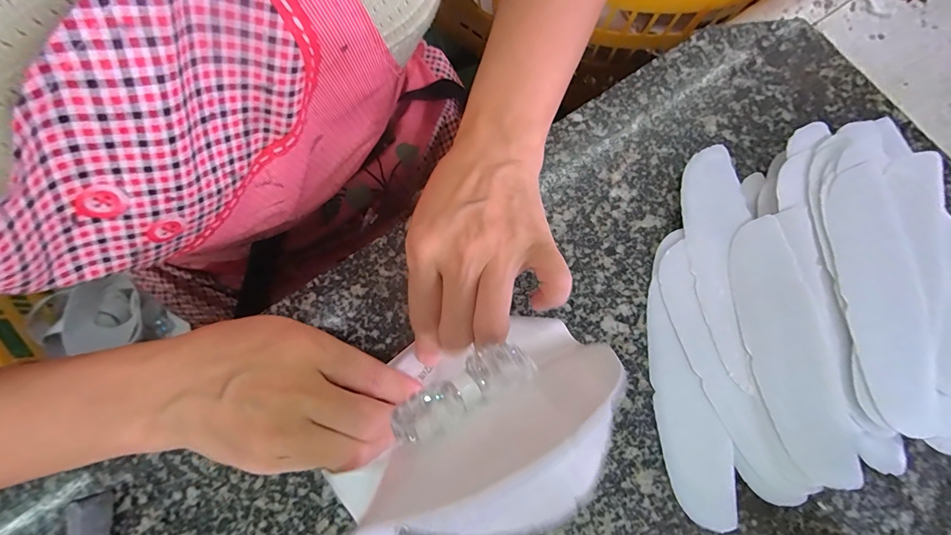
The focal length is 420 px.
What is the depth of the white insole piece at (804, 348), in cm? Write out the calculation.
Opposite edges: (759, 217), (841, 488)
Real size ≈ 16.1 cm
Size in the image = sqrt((841 - 759)^2 + (488 - 217)^2) = 283 px
Depth = focal length * real size / size in the image = 420 * 16.1 / 283 = 23.9 cm
